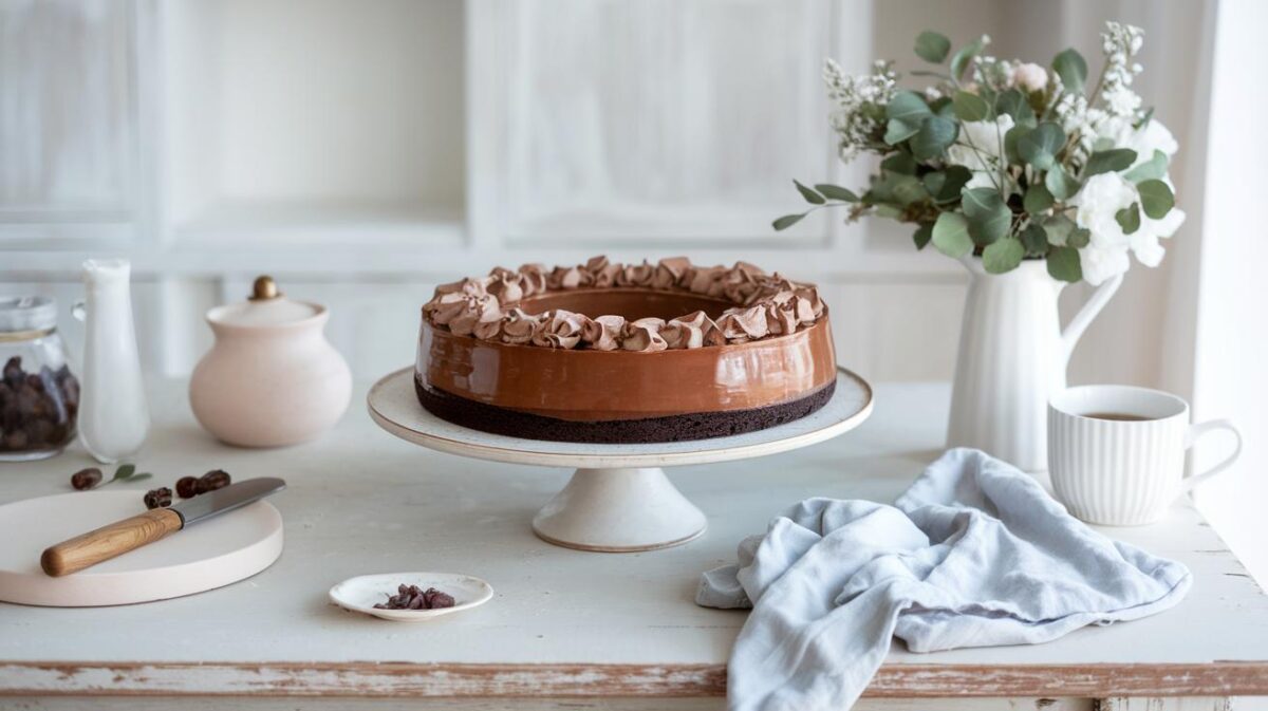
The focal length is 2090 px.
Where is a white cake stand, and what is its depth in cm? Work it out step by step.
Location: (614, 474)
Edge pixels: (374, 421), (857, 425)
Span in pixels = √((857 - 374)² + (425 - 421)²) = 483 px
Physical span ≈ 29.0 cm
Distance = focal length × physical span / span in pixels = 2090 × 29.0 / 483 = 125.5 cm
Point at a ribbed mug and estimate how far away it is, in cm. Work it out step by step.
Location: (1123, 451)
Edge pixels: (1047, 451), (1241, 451)
Span in pixels = 1241 - 1047 = 194 px
Physical span ≈ 11.8 cm
Distance = focal length × physical span / span in pixels = 2090 × 11.8 / 194 = 127.1 cm
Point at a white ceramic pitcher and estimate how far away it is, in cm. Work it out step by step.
Location: (1013, 360)
Edge pixels: (993, 454), (1036, 261)
Span in pixels = √((1036 - 993)² + (454 - 261)²) = 198 px
Physical span ≈ 13.2 cm
Distance = focal length × physical span / span in pixels = 2090 × 13.2 / 198 = 139.3 cm
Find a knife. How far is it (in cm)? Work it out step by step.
Location: (151, 525)
Edge pixels: (39, 565), (280, 480)
Span in pixels = √((280 - 39)² + (565 - 480)²) = 256 px
Physical span ≈ 14.6 cm
Distance = focal length × physical span / span in pixels = 2090 × 14.6 / 256 = 119.2 cm
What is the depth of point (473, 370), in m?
1.220
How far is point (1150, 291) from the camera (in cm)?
181.1
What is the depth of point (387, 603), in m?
1.155
